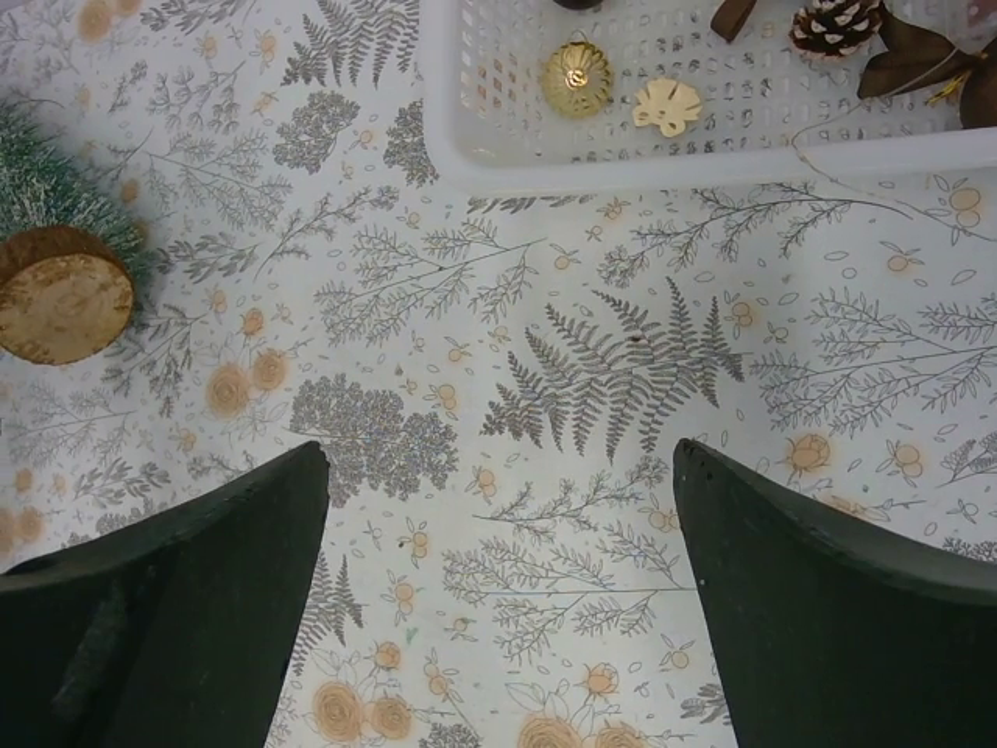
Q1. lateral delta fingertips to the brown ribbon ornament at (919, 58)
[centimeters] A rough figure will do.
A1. 20 cm to the right

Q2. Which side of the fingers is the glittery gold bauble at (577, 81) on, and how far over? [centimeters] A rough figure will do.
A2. 4 cm to the right

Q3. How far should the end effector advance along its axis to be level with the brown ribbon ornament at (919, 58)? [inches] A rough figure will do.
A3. 9 in

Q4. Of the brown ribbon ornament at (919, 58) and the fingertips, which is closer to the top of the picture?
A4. the brown ribbon ornament at (919, 58)

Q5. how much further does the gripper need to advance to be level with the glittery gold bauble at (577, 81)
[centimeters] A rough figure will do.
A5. 26 cm

